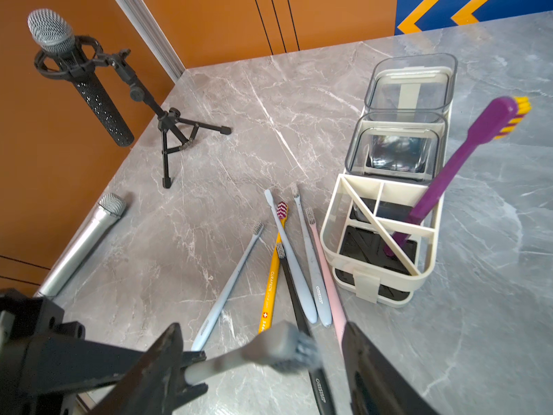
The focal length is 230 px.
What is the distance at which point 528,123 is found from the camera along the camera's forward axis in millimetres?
304

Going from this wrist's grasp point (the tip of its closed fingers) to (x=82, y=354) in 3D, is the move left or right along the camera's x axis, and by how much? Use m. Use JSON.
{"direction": "left", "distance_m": 0.081}

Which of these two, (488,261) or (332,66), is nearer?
(488,261)

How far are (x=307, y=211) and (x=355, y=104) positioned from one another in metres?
0.21

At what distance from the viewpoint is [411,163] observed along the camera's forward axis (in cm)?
30.5

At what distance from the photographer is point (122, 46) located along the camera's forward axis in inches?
22.95

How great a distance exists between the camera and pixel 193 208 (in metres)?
0.42

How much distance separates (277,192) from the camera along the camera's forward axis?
0.38 meters

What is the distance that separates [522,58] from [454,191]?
0.23 metres

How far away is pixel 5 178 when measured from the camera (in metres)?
0.43

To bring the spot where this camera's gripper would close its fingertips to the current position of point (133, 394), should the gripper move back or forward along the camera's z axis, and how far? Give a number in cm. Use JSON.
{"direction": "back", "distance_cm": 3.5}

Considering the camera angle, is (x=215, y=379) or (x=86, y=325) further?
(x=86, y=325)

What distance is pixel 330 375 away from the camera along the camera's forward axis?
24.9 cm

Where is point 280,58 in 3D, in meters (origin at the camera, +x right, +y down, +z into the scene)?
(0.008, -0.332, 0.551)

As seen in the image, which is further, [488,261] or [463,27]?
[463,27]

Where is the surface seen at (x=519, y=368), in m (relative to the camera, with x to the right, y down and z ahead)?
(0.204, 0.126, 0.213)

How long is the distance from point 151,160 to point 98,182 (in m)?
0.19

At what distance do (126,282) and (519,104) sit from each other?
49.5 centimetres

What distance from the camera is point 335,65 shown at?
47.2cm

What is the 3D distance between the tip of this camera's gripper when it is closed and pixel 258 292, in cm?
22.4

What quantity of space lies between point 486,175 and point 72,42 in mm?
588

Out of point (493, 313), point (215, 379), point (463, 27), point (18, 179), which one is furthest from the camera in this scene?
point (18, 179)

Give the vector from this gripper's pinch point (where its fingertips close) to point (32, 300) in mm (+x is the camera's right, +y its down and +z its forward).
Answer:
(-124, -3, 20)

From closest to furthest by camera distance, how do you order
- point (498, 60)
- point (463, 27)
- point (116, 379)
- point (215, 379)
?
1. point (116, 379)
2. point (215, 379)
3. point (498, 60)
4. point (463, 27)

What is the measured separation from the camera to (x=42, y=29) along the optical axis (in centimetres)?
29.7

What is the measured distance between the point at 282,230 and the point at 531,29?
18.18 inches

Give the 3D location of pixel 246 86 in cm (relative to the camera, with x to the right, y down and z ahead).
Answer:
(-7.3, -26.6, 54.2)
